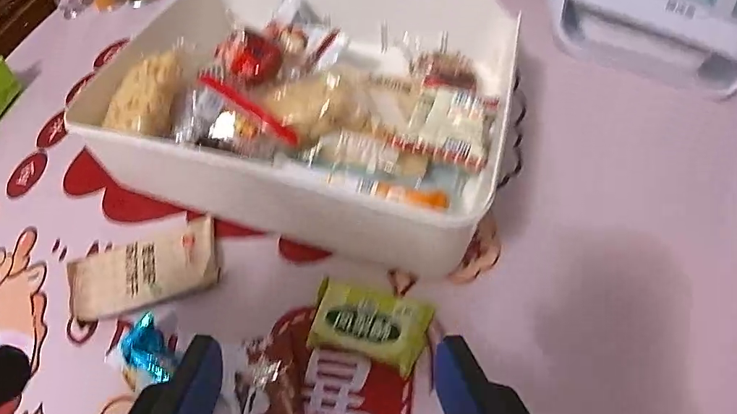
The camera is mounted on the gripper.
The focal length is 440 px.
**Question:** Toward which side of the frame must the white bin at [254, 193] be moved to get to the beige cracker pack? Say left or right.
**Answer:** Left.

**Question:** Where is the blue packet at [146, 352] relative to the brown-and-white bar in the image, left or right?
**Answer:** Left.

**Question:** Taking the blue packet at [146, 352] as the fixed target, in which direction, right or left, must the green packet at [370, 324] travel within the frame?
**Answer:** Left.

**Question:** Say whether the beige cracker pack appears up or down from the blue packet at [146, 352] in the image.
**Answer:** Up.

